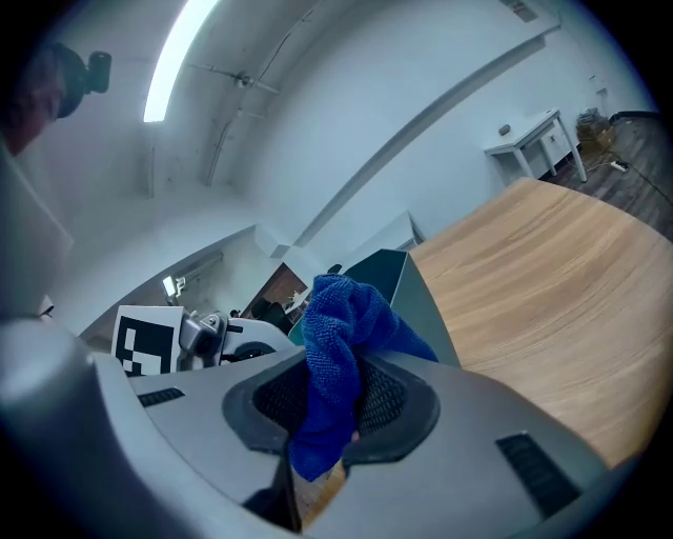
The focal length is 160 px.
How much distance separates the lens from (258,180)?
222.7cm

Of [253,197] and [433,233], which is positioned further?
[253,197]

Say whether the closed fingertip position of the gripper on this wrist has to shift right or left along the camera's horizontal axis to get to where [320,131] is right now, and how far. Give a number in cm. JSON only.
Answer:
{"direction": "left", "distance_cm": 16.1}

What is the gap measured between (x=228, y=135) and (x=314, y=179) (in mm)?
1478

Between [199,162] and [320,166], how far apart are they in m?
1.936

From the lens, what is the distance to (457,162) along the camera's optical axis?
1.340m

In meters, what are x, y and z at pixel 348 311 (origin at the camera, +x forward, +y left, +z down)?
(0.082, -0.008, 0.023)

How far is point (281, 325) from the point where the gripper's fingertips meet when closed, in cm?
230.1

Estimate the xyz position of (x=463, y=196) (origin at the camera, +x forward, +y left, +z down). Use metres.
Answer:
(1.499, -1.535, -0.840)

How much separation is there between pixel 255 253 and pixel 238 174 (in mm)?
1578

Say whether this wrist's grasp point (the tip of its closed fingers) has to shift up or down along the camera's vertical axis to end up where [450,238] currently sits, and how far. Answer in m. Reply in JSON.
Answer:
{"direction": "up", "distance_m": 0.185}

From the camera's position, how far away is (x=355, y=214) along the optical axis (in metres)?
2.116

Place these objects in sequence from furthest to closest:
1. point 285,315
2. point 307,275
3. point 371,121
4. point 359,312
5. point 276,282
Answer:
point 276,282, point 307,275, point 285,315, point 371,121, point 359,312

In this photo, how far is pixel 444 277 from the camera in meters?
0.493

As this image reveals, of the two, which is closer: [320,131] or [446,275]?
[446,275]

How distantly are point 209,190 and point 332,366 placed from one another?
10.289 ft

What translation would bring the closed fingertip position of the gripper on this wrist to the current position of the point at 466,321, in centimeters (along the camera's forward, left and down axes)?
(20.4, -32.8, 7.9)

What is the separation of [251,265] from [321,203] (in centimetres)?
229.5

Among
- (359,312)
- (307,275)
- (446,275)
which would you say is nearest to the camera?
(359,312)

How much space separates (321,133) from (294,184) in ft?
2.547

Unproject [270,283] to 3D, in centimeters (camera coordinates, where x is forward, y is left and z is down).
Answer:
(350.3, 144.4, 38.1)

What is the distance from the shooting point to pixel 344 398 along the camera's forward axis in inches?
2.95

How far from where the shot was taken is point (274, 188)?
221.5 centimetres

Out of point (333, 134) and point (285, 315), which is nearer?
point (333, 134)

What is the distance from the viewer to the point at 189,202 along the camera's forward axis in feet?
5.773

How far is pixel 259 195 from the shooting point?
2.356 m

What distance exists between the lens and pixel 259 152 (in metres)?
1.975
